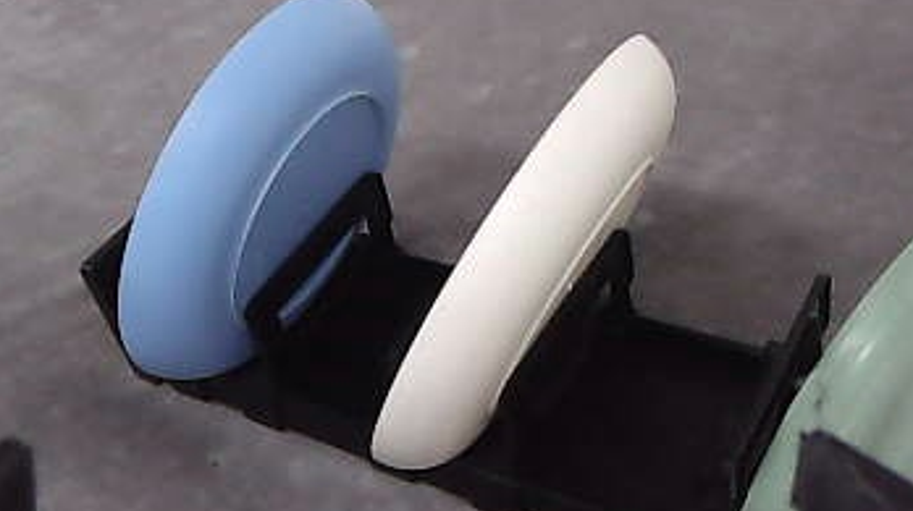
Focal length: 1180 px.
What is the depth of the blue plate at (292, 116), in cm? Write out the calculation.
True span ≈ 18.4 cm
Opposite edges: (131, 354), (374, 12)
Span in pixels = √((374 - 131)² + (354 - 12)²) = 420 px
Distance from the camera = focal length × true span / span in pixels = 1180 × 18.4 / 420 = 51.7 cm
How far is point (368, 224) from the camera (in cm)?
60.2
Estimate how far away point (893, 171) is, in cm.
61.5
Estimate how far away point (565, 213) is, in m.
0.396
